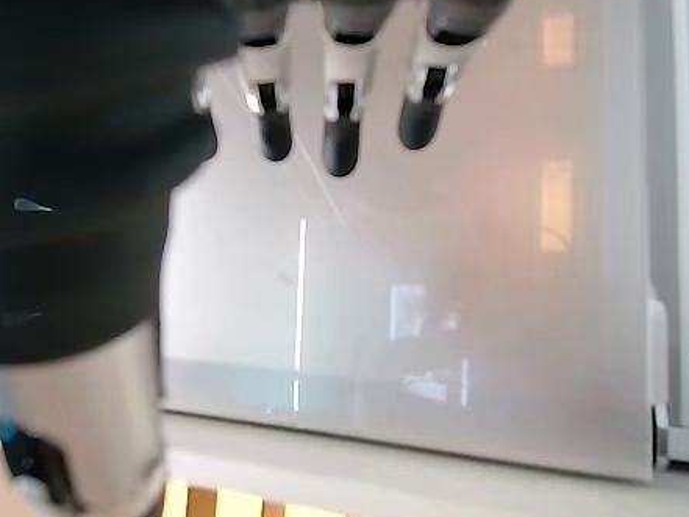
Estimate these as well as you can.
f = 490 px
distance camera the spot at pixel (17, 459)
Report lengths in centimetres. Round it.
~7 centimetres.
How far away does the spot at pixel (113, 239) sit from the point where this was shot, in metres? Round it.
~0.06 metres.
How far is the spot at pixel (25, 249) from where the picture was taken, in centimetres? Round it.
~5 centimetres.
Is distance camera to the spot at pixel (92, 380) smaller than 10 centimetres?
Yep.
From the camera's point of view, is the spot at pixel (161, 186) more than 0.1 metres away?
Nope.
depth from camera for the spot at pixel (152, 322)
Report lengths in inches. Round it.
~3 inches.
